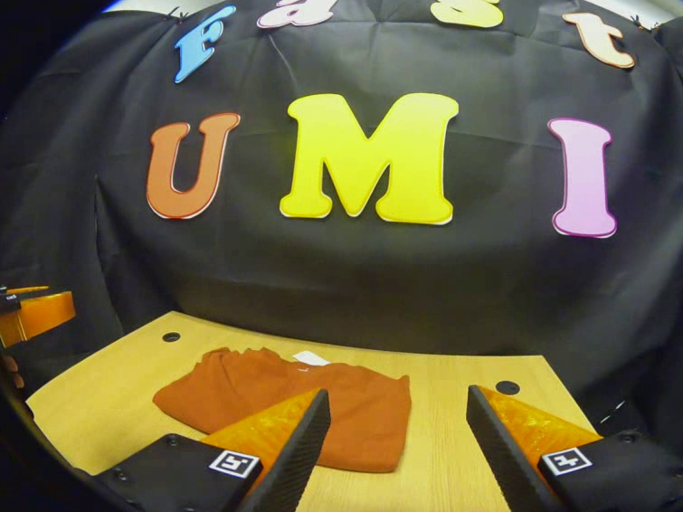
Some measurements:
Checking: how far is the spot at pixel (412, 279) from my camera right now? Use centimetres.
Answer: approx. 55.1 centimetres
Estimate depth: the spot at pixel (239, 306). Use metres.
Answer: approx. 0.699 metres
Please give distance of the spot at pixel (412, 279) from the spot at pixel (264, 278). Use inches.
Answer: approx. 12.5 inches
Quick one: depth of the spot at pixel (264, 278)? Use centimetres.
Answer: approx. 62.9 centimetres
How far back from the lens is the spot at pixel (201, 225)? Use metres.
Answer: approx. 0.633 metres
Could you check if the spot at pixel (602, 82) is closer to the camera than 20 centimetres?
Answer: no
